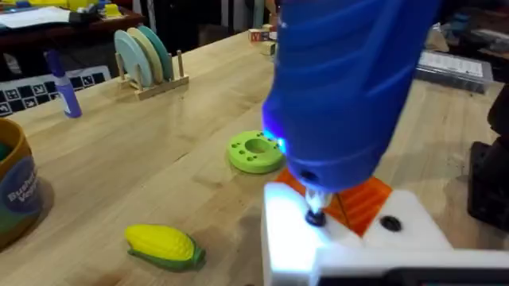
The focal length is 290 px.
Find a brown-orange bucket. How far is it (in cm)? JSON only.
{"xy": [14, 195], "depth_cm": 29.2}
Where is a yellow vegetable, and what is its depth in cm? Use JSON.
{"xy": [163, 243], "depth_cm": 29.5}
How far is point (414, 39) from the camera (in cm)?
10.1
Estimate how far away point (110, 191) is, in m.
0.39
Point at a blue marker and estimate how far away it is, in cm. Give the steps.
Location: (64, 86)
Edge pixels: (50, 49), (76, 117)
Apparent size = √((76 − 50)² + (117 − 49)²) = 73 px
Actual size ≈ 11.9 cm
Depth = focal length × actual size / apparent size = 290 × 11.9 / 73 = 47.3 cm
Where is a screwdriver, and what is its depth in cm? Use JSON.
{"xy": [349, 87], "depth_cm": 10.2}
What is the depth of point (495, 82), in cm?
77.1
